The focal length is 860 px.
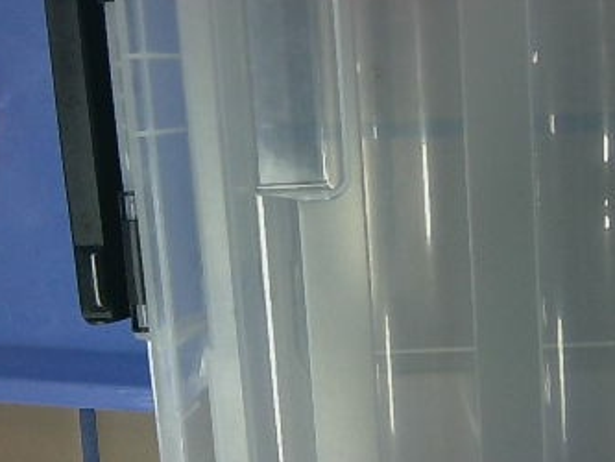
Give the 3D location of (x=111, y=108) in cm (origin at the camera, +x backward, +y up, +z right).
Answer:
(-34.3, 4.8, -7.6)

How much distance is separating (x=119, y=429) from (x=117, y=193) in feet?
0.74

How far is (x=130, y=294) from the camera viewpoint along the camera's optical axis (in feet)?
1.12

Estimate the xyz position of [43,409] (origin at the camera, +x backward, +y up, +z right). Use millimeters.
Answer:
(-530, -105, -155)

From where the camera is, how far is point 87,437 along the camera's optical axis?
52.9 centimetres

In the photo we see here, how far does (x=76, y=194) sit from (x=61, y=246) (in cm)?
16.9

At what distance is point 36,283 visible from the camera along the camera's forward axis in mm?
514

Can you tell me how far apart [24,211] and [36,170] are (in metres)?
0.03

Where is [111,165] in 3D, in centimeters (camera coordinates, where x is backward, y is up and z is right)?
(-34.5, 2.6, -7.6)

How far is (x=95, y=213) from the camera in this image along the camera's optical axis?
346 mm

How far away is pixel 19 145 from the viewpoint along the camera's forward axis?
0.50m

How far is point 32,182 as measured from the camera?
50.4cm

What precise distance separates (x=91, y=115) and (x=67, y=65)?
2.1 centimetres

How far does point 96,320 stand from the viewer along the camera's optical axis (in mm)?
356

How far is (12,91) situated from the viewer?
0.50m

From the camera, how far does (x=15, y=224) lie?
510 millimetres
